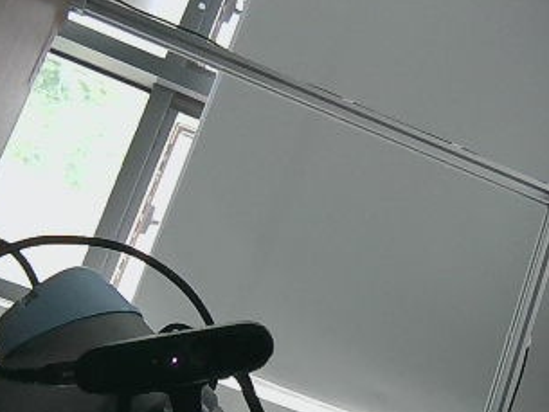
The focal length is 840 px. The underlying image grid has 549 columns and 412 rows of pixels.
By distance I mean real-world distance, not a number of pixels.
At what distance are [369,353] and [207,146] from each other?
80.1 cm

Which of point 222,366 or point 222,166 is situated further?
point 222,166

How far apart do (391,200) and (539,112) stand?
0.595 meters

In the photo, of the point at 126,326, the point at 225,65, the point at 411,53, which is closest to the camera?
the point at 126,326

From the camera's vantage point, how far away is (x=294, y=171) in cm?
258.3

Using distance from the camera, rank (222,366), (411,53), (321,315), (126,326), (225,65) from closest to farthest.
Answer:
(222,366) → (126,326) → (225,65) → (321,315) → (411,53)

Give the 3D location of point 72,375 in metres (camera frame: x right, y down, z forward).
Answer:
(-0.093, 0.078, 0.385)

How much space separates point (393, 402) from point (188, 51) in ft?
4.857

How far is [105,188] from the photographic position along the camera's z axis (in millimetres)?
2787

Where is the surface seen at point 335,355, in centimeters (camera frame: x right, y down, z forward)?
(18.6, 45.6, 251.8)

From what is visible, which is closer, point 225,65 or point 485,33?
point 225,65

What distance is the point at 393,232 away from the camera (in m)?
2.593

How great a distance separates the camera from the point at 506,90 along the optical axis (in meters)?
2.734

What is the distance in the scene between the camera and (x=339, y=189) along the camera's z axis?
259.2 cm

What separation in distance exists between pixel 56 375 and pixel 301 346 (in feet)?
7.062

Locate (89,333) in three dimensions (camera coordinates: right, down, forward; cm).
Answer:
(-10.4, 7.2, 47.4)

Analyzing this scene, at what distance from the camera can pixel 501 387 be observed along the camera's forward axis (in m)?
1.360

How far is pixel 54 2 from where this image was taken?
52.60 inches

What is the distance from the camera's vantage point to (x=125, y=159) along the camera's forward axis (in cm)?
278.9

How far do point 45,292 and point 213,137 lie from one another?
6.862 ft

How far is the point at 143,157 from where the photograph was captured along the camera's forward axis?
109.54 inches

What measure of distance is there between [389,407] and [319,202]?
0.669 m

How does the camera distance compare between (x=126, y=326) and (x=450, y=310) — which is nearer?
(x=126, y=326)
